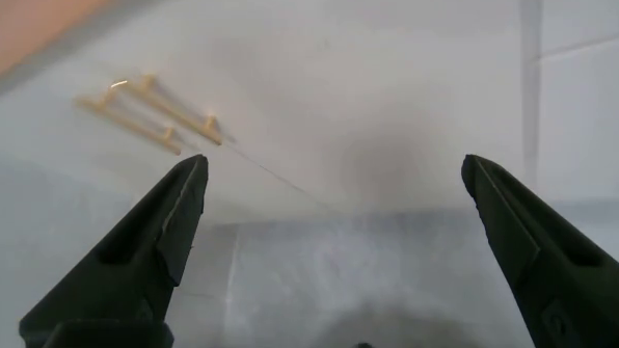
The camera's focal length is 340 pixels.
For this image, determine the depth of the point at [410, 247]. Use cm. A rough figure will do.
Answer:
Approximately 81 cm.
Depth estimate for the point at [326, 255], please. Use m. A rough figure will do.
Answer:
The depth is 0.93 m.
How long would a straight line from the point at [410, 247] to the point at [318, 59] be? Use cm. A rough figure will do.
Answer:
I get 63 cm.
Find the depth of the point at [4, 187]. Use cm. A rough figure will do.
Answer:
Looks like 63 cm.
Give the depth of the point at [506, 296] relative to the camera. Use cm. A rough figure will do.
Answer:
Approximately 69 cm.
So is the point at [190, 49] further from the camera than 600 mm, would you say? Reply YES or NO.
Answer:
NO
